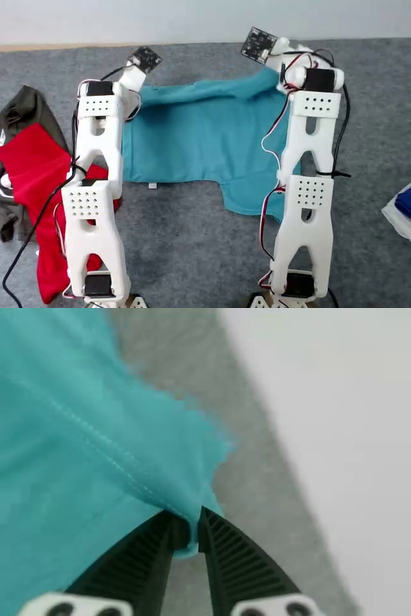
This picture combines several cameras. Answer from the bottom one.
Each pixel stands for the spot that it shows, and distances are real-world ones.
Query: Next, the distance between point (163, 318) and point (314, 386).
Result: ~16.6 centimeters.
Query: What's the camera's distance to point (163, 318)?
Result: ~21.7 centimeters.
Query: How far into the scene is point (291, 416), counting from the camera?
Result: ~30.9 centimeters.
Query: What depth would a depth sensor at the camera report for point (227, 440)?
Result: ~26.5 centimeters.
Query: Give me the range from the camera to point (173, 348).
Result: ~22.4 centimeters.
Query: how far point (173, 348) from point (345, 396)
Result: ~18.2 centimeters.
Query: What's the distance to point (253, 489) from the camera position?
Result: ~29.3 centimeters.
